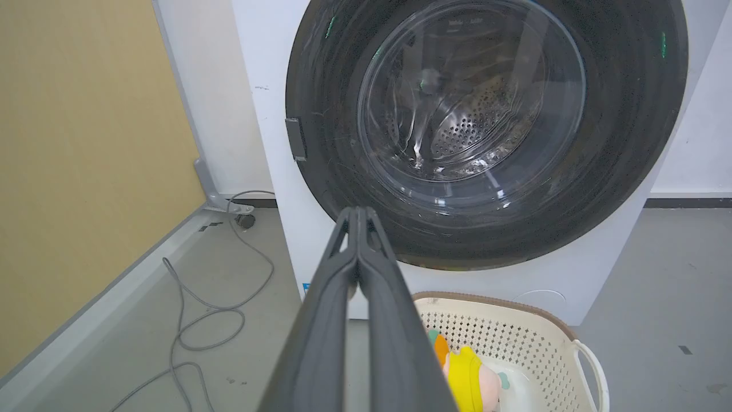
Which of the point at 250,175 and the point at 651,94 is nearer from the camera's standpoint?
the point at 651,94

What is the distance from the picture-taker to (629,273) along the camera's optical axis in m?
0.741

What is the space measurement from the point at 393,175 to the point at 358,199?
7.8 cm

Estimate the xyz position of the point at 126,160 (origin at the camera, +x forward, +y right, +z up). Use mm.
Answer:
(784, -682, 110)

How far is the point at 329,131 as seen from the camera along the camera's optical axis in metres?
0.408

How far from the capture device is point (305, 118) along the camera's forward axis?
39.3 cm

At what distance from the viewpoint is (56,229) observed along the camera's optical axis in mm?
619

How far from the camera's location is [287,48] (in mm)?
375

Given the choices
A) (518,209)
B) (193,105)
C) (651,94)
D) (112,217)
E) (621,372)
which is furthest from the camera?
(193,105)

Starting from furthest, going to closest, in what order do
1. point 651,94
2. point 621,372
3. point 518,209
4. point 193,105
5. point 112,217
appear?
point 193,105
point 112,217
point 621,372
point 518,209
point 651,94

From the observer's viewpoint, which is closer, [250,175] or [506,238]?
[506,238]

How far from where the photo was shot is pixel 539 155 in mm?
430

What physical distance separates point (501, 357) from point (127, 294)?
101.8cm

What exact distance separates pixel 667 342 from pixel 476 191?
0.583 meters

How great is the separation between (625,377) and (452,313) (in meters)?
0.367

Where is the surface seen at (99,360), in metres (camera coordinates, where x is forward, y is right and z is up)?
(0.644, -0.643, -0.395)

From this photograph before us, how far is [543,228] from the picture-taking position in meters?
0.426

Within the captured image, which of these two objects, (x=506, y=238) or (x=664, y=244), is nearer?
(x=506, y=238)

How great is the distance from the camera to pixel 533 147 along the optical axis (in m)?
0.433

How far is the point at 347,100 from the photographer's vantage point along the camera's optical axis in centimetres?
40.4

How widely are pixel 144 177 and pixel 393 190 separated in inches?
32.12

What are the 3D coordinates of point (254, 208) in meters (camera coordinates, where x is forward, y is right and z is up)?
(1.200, -0.468, -0.040)

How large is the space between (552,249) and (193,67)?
3.701 ft
